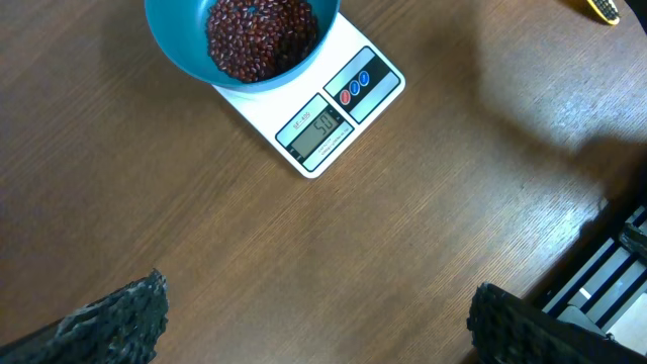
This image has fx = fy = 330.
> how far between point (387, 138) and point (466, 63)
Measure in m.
0.125 m
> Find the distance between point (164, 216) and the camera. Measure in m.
It's roughly 0.366 m from the lens.
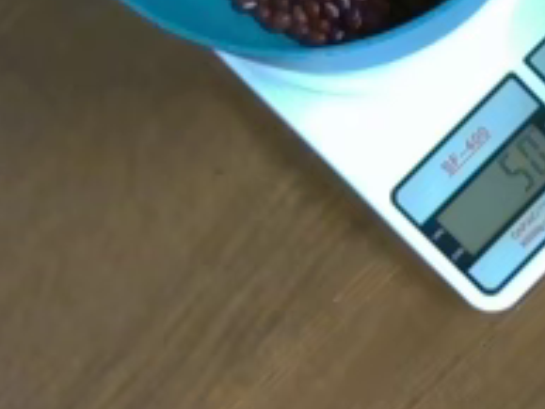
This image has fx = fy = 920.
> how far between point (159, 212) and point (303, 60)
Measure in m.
0.132 m
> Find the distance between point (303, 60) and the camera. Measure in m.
It's roughly 0.290 m from the lens.
